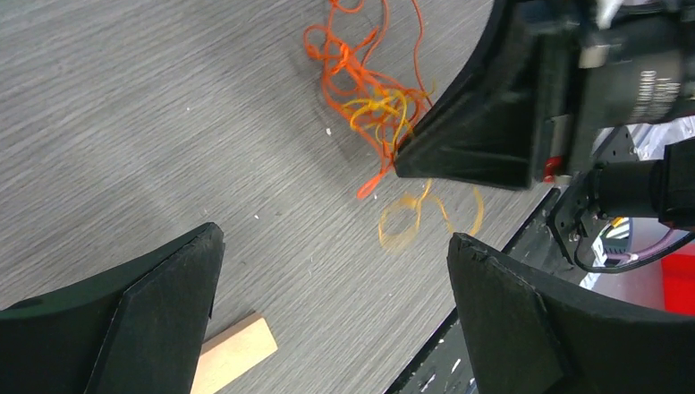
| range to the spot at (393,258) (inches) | 12.2 |
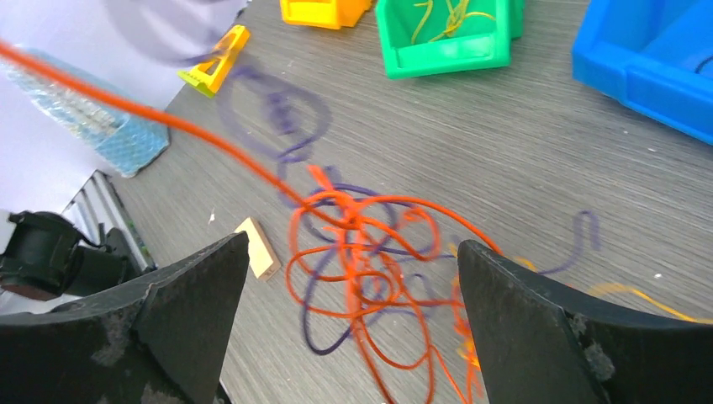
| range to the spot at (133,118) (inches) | 22.5 |
